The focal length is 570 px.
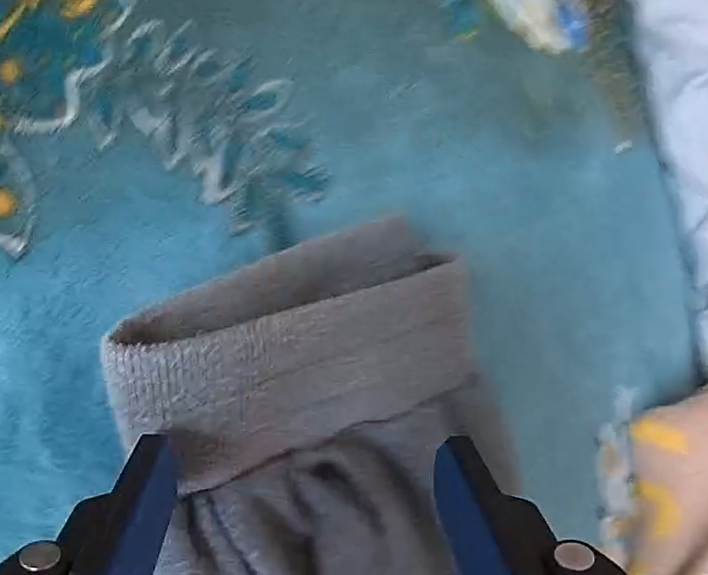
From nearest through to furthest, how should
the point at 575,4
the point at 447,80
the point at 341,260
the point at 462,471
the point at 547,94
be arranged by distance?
the point at 462,471, the point at 341,260, the point at 447,80, the point at 547,94, the point at 575,4

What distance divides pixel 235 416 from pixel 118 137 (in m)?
0.09

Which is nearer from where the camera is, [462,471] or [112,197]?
[462,471]

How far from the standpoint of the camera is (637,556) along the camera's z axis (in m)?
0.36

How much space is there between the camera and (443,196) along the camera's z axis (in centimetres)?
25.8

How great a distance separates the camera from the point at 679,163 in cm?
49.8

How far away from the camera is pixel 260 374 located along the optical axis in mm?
151

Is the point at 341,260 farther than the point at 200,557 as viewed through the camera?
Yes

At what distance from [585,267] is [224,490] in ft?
0.92

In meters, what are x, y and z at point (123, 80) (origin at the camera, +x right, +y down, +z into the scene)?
(-0.071, -0.066, 0.158)

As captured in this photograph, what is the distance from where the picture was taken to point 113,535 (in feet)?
0.25

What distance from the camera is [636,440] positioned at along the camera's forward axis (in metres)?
0.39

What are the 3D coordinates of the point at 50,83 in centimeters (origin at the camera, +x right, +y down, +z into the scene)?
(-8.8, -6.1, 14.1)

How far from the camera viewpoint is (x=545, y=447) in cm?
29.6

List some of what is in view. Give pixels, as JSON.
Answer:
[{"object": "ribbed cuff", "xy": [286, 353]}]

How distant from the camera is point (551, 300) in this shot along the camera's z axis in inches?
12.39

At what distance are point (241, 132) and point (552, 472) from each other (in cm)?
24.8
